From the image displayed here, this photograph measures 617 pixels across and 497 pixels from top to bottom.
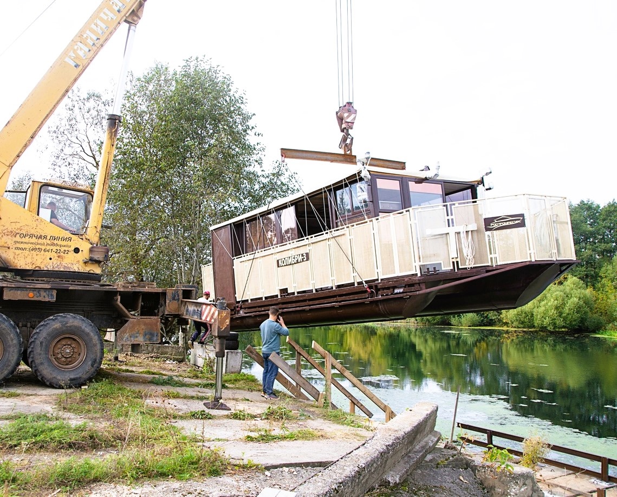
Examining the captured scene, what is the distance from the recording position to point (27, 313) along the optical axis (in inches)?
350

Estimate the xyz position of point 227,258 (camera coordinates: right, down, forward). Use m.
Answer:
(-2.40, 0.31, 15.21)

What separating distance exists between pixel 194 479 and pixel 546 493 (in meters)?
10.4

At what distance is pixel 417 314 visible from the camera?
10258 millimetres

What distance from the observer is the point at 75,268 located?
9172 millimetres

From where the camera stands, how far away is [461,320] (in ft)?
203

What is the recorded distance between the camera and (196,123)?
72.7 ft

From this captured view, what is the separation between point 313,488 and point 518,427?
18.8 meters

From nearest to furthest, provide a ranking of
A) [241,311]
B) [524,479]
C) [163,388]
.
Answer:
[524,479], [163,388], [241,311]

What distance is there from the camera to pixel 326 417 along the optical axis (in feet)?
27.4

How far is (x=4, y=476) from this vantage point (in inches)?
147

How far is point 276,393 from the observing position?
10.5m

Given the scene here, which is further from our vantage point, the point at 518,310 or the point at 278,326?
the point at 518,310

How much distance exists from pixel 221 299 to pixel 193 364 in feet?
25.1

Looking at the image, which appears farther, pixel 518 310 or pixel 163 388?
pixel 518 310

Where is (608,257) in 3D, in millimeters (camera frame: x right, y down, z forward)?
(39002, 1126, 66500)

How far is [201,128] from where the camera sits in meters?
22.4

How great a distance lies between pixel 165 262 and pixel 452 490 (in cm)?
1887

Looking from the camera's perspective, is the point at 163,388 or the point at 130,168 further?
the point at 130,168

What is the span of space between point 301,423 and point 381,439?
2944 millimetres

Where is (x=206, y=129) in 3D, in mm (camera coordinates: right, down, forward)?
(-4489, -5202, 22438)

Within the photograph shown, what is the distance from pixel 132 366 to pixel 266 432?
777 cm

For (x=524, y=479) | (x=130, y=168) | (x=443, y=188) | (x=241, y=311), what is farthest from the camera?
(x=130, y=168)
